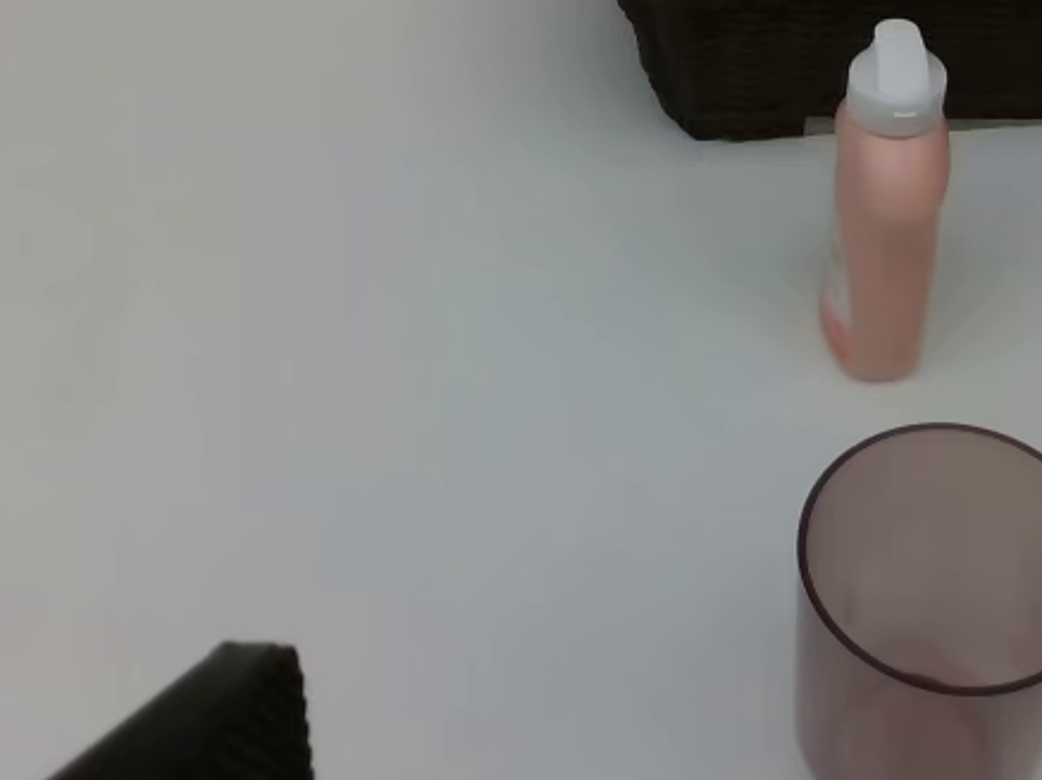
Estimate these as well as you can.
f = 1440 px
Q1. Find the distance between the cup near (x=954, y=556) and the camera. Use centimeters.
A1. 37 centimeters

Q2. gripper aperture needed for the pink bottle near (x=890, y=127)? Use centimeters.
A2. 3 centimeters

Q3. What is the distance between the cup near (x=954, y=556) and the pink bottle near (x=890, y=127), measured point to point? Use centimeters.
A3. 12 centimeters

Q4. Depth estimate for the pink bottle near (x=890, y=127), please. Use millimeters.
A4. 406 millimeters

